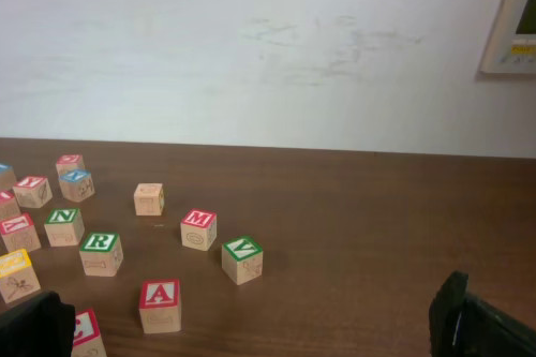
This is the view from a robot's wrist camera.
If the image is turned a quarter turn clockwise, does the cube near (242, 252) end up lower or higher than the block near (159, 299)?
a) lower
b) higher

a) lower

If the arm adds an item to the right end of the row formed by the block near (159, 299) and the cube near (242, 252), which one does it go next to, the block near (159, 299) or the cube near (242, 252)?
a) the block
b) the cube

b) the cube

